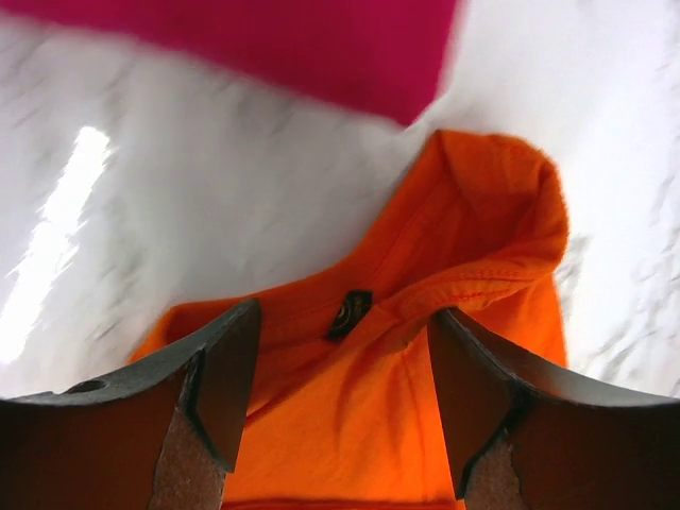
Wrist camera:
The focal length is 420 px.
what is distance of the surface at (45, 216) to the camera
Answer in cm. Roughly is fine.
12cm.
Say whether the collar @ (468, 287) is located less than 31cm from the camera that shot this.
yep
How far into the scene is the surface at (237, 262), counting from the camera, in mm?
It's 148mm away.
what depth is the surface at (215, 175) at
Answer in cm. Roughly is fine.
It's 14cm away.
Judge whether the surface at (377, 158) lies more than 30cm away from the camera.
nope
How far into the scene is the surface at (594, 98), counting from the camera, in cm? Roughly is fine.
Somewhere near 18cm.
